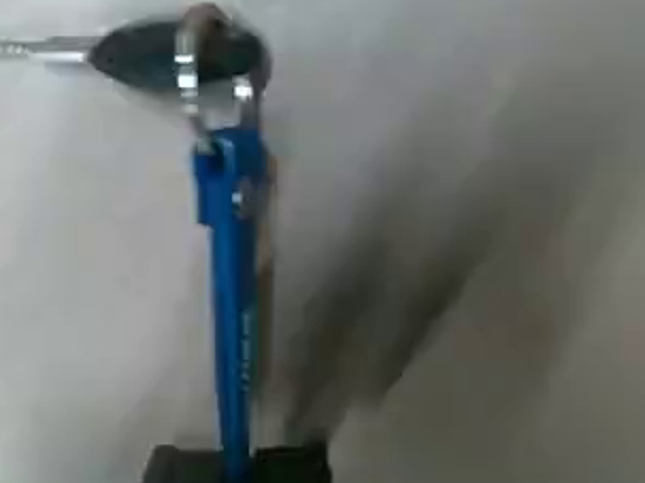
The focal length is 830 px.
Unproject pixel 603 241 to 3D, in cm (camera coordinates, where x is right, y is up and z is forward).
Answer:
(6.2, 0.0, 18.6)

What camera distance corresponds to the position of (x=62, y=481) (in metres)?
0.189

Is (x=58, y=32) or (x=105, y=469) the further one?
(x=105, y=469)

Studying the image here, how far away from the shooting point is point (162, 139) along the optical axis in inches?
6.89

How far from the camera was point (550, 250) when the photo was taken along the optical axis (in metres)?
0.185

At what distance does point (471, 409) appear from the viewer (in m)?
0.191

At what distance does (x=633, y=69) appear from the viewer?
7.03 inches

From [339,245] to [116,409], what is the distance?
6.3 cm

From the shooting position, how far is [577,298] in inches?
7.39

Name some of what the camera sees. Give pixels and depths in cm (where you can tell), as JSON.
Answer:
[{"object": "key", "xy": [116, 56], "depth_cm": 16.1}, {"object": "metal ring", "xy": [192, 75]}]

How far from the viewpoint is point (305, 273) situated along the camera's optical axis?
7.16 inches

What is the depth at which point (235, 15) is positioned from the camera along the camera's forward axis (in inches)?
6.65

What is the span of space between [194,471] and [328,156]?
0.074 meters

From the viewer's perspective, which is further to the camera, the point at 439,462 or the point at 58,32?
the point at 439,462

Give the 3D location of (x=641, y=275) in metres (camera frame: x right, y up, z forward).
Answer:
(0.072, -0.008, 0.188)

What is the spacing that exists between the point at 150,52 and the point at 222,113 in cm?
1.9
